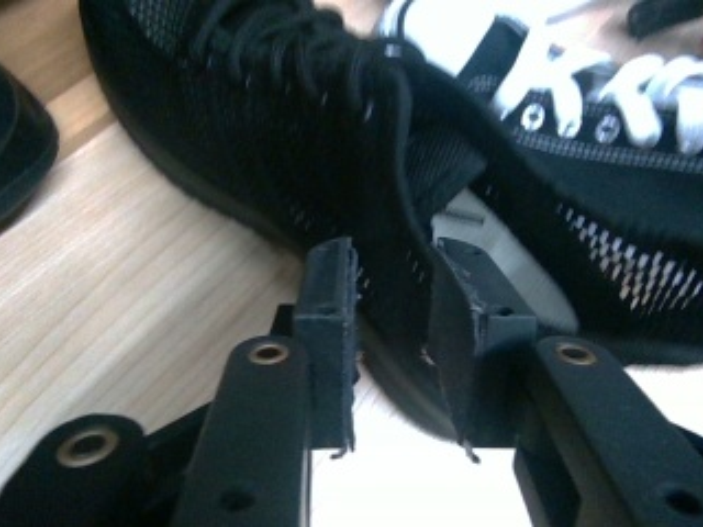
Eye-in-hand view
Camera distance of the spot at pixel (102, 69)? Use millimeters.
About 206 mm.
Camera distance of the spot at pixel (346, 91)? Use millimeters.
About 140 mm.
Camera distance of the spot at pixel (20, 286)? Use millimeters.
About 198 mm.
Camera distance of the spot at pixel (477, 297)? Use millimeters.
About 83 mm.
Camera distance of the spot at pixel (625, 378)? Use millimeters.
About 67 mm.
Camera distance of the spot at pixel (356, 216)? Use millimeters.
About 156 mm.
